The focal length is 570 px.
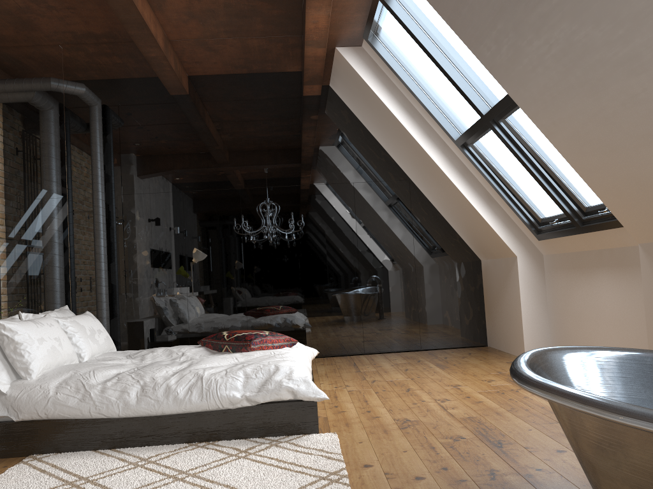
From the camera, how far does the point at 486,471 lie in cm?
252

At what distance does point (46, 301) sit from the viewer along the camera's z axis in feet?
16.3

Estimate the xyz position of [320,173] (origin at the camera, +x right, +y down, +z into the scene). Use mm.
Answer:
(-71, -832, 6620)

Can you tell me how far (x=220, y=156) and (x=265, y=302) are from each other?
1.77m

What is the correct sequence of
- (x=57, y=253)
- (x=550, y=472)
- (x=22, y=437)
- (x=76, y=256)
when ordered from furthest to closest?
(x=76, y=256), (x=57, y=253), (x=22, y=437), (x=550, y=472)

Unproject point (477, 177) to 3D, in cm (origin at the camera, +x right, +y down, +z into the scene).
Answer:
(149, -66, 557)

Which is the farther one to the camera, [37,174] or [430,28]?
[37,174]

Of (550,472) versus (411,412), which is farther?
(411,412)

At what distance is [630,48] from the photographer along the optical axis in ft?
8.20

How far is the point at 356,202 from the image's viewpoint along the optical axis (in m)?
6.62

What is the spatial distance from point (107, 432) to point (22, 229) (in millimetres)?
2213

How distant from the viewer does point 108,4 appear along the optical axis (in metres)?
4.87

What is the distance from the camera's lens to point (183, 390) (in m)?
3.27

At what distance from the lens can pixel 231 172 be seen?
21.5 ft

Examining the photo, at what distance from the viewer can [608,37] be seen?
8.42 ft

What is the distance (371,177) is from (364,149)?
1.10 ft

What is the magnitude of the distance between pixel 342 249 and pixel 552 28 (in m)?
4.03

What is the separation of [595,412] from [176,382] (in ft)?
8.17

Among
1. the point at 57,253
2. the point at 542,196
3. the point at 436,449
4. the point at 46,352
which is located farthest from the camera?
the point at 57,253

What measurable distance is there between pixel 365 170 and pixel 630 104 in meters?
4.04

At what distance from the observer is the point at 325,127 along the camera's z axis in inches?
262

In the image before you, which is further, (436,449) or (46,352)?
(46,352)

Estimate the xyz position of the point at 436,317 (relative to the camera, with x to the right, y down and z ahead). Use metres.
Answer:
(1.28, 0.85, 6.58)
